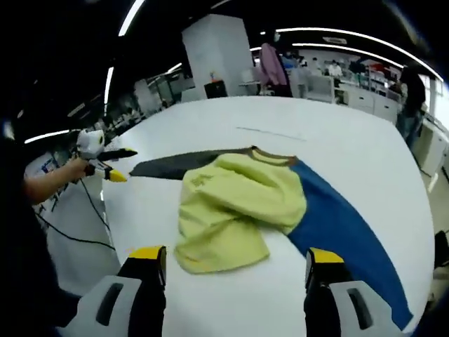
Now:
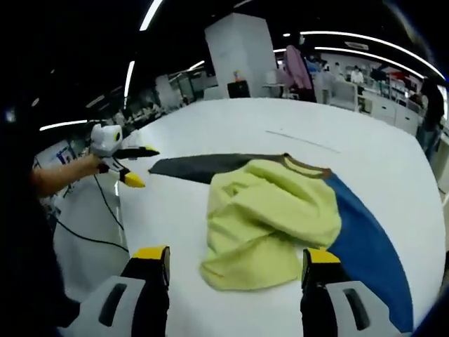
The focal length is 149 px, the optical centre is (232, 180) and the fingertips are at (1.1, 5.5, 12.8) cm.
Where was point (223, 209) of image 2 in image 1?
[190, 198]
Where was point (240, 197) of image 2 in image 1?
[204, 187]
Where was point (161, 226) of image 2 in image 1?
[143, 224]
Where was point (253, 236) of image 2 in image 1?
[217, 220]
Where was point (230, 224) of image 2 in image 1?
[196, 211]
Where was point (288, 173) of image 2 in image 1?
[255, 163]
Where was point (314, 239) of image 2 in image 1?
[279, 221]
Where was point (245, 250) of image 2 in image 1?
[212, 234]
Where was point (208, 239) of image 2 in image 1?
[180, 227]
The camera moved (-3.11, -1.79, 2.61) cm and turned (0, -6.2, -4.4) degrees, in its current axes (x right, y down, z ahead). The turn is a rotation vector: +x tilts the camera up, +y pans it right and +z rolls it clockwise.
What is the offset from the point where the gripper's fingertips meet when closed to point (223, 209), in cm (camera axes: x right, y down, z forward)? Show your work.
Match in image 1: (190, 198)
Lens distortion: too large to triangulate
Estimated depth ≈ 22.0 cm
Right of the camera = (x − centre x) × depth ÷ focal length = (223 − 232) × 22.0 ÷ 149 = -1.3 cm
Down from the camera = (y − centre y) × depth ÷ focal length = (209 − 180) × 22.0 ÷ 149 = 4.3 cm
From the fingertips = (right, down, depth) − fingertips = (-1.3, 4.3, 22.0) − (1.1, 5.5, 12.8) = (-2.4, -1.2, 9.2) cm
Between the fingers? no
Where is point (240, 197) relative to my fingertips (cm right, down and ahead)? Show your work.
Match in image 1: (204, 187)
Lens distortion: small
Corrected for the turn = (204, 187) rotated by (0, 6.2, 4.4) degrees = (220, 185)
Shift in x = 220 − 240 = -20 px
Pixels from centre = 220 − 232 = -12 px
Depth = (focal length × move right − pixels from centre × move ahead) ÷ shift = (149 × (-3.11) − (-12) × 2.61) ÷ (-20) = (-463.39 − (-31.32)) ÷ (-20) = -432.07 ÷ (-20) = 21.6 cm
Right of the camera = (x − centre x) × depth ÷ focal length = (240 − 232) × 21.6 ÷ 149 = 1.2 cm
Down from the camera = (y − centre y) × depth ÷ focal length = (197 − 180) × 21.6 ÷ 149 = 2.5 cm
From the fingertips = (right, down, depth) − fingertips = (1.2, 2.5, 21.6) − (1.1, 5.5, 12.8) = (0.1, -3.0, 8.8) cm
Between the fingers? no
